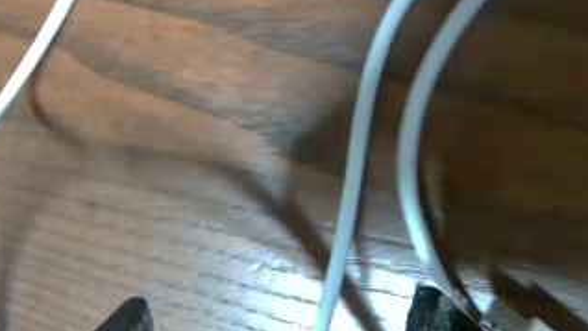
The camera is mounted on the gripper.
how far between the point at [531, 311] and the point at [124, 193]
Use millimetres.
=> Estimated: 88 mm.
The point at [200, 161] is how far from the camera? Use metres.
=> Estimated at 0.127 m.
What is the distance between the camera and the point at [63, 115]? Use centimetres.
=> 13.9 cm from the camera.
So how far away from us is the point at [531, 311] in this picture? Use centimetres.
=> The camera is 10.8 cm from the point at [531, 311].
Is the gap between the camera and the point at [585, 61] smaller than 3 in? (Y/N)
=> N
